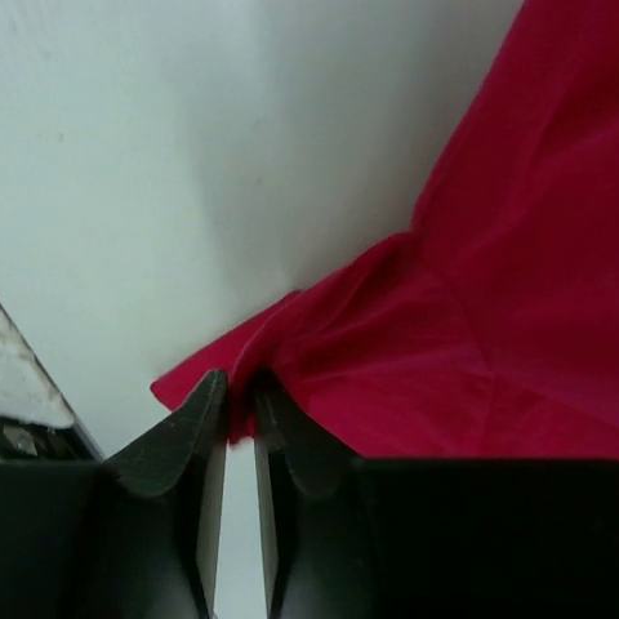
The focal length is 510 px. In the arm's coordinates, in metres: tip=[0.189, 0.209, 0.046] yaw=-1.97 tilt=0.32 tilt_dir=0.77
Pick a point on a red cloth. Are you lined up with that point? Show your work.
Red cloth: pixel (501, 284)
Where the gripper would land: (239, 378)
Gap right in the image ≈ 0.064 m
Gap up in the image ≈ 0.030 m
Image right, in the arm's axes = (cos(yaw), sin(yaw)) = (cos(-1.97), sin(-1.97)) = (-0.389, -0.921)
Image up, in the arm's axes = (-sin(yaw), cos(yaw)) = (0.921, -0.389)
Move = gap right * image right + gap up * image up = 0.064 * (-0.389, -0.921) + 0.030 * (0.921, -0.389) = (0.003, -0.071) m
Goal = tip + move = (0.189, 0.209) + (0.003, -0.071) = (0.192, 0.138) m
Distance to move = sqrt(0.003^2 + (-0.071)^2) = 0.071 m
Lined up (within 0.02 m)? 0.071 >= 0.02, so no
